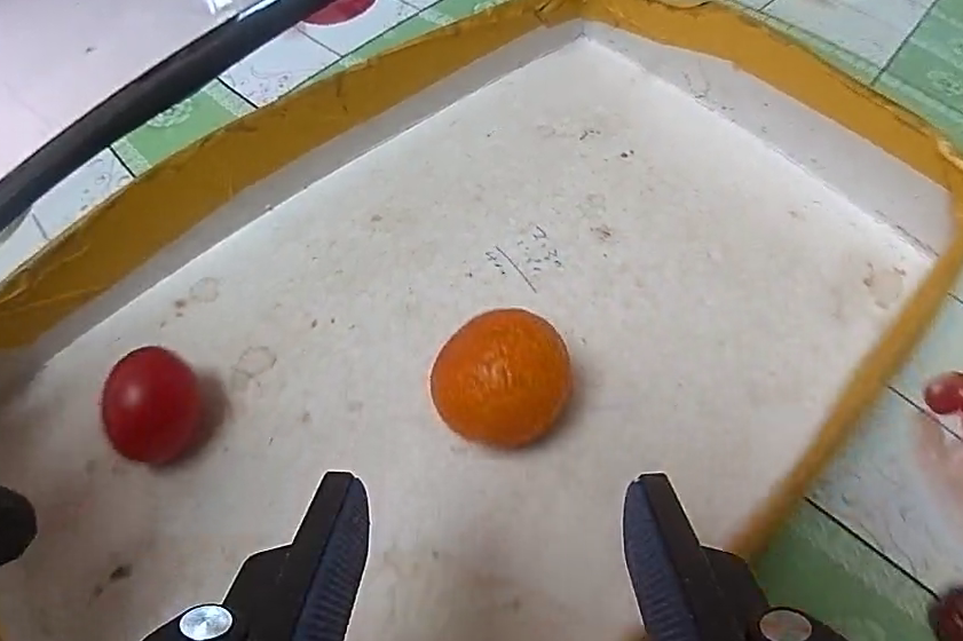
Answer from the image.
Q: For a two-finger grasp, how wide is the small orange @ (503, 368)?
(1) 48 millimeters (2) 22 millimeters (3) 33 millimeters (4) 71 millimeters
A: 3
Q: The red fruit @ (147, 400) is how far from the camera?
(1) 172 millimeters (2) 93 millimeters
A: 1
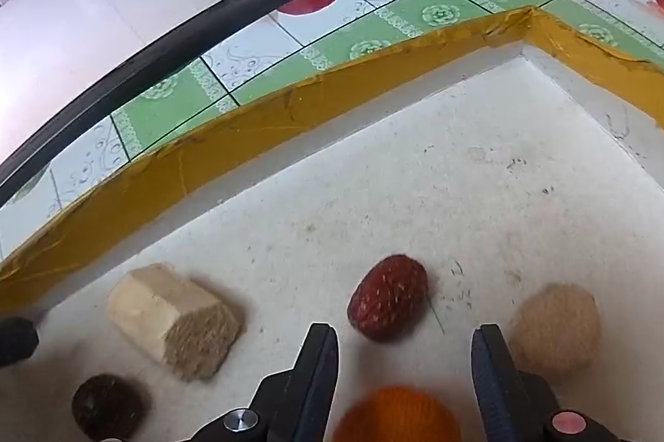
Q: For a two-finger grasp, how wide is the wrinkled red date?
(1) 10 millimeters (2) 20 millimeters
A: 2
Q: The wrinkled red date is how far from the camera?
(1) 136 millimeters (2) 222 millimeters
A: 1
